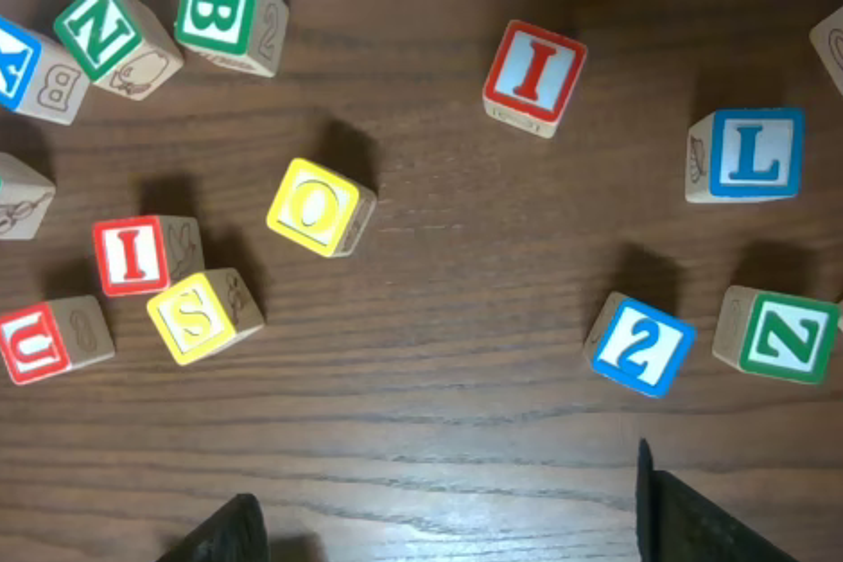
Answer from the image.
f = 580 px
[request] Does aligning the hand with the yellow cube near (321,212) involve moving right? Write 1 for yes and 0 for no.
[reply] 0
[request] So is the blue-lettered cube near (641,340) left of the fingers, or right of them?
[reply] Easy: right.
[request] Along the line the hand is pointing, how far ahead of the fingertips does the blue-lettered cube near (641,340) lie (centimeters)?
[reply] 12.0 centimeters along the approach axis.
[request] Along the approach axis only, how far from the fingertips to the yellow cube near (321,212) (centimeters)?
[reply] Approximately 14.8 centimeters.
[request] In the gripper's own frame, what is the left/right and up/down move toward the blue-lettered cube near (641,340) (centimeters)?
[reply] Go 7.4 centimeters right and 2.4 centimeters down.
